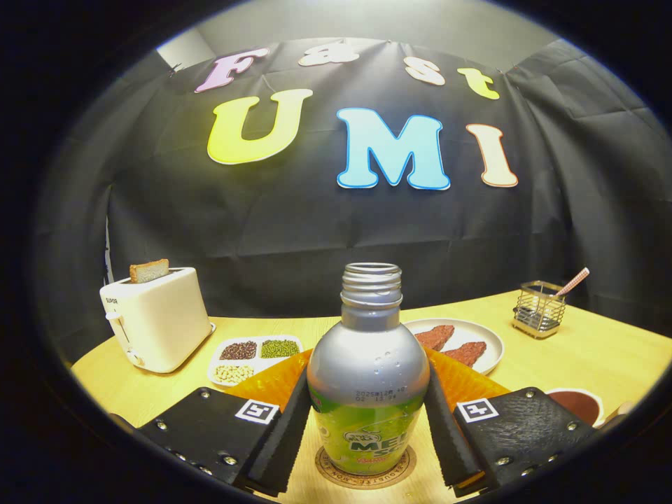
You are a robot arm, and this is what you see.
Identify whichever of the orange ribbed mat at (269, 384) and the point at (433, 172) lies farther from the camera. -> the point at (433, 172)
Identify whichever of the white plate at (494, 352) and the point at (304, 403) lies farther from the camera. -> the white plate at (494, 352)
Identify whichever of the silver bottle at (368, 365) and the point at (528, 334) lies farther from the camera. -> the point at (528, 334)
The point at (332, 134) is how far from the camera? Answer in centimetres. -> 56.1cm
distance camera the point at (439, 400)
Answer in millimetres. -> 72mm
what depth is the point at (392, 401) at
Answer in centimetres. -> 7.9cm
